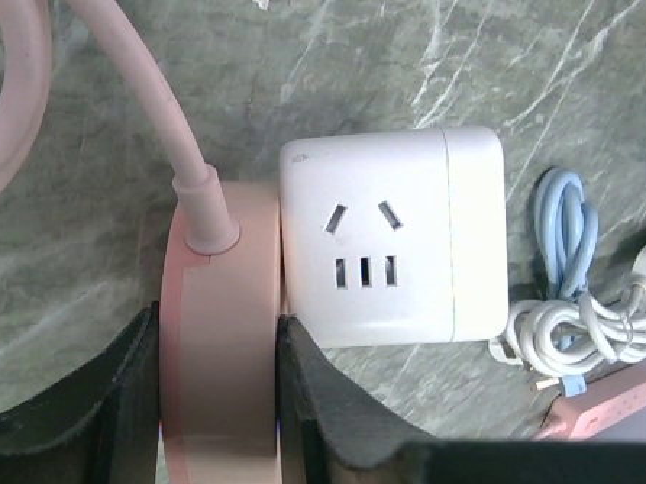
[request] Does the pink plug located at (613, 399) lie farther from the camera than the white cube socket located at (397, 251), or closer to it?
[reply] farther
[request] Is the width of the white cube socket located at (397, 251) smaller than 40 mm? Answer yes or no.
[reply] no
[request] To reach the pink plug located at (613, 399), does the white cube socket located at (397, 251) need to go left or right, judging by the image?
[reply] right
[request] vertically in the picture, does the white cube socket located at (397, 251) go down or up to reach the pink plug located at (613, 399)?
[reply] down
